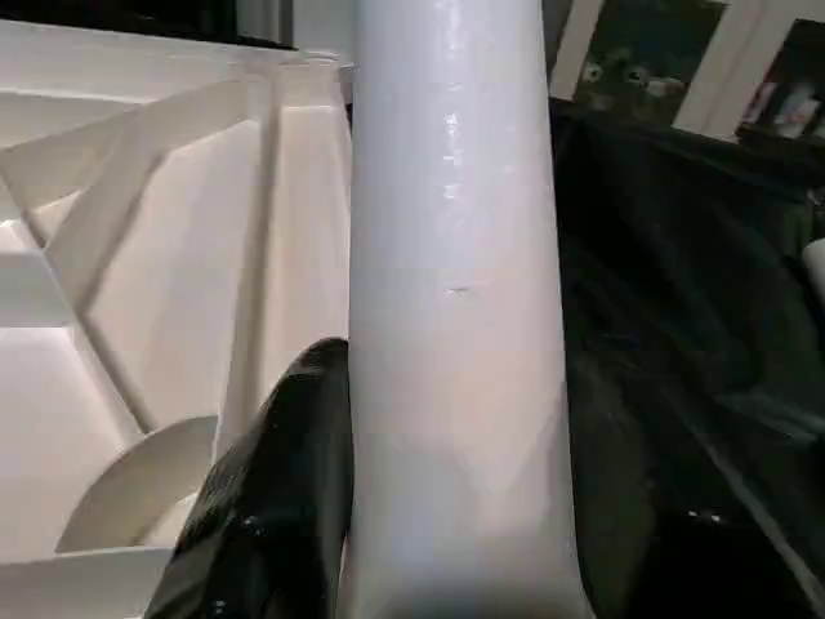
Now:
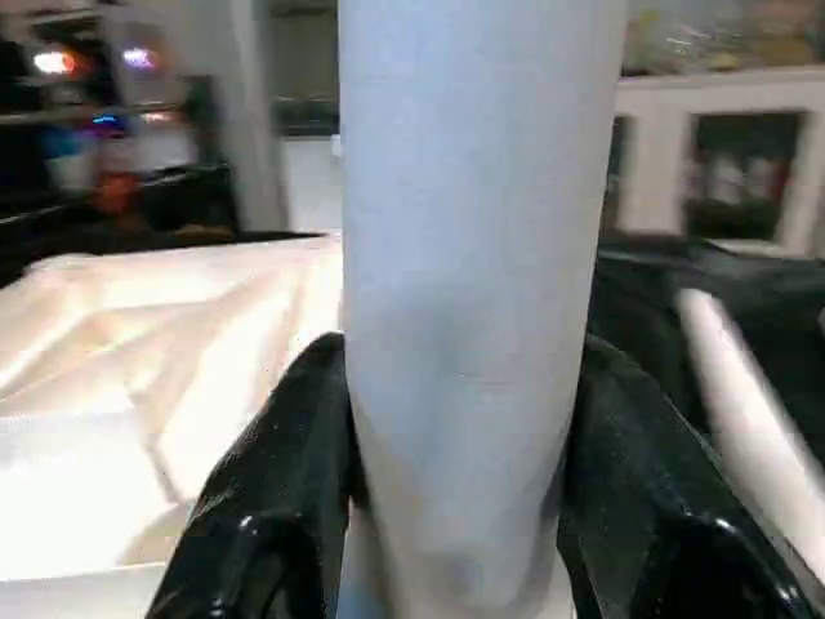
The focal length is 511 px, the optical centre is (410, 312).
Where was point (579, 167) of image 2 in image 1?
moved
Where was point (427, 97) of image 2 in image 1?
moved
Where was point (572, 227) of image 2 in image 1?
moved
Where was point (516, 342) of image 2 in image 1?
moved
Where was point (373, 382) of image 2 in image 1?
moved
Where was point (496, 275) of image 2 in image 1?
moved
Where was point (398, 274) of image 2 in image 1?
moved
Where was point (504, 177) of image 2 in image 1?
moved
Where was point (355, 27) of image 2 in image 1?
moved
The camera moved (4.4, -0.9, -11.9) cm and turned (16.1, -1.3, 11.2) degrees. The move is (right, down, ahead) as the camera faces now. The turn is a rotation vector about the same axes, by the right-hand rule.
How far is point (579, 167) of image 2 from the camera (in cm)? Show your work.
In image 1: it moved, so can't triangulate
Estimated depth ~ 7.1 cm
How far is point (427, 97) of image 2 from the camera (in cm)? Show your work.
In image 1: it moved, so can't triangulate
Estimated depth ~ 6.5 cm
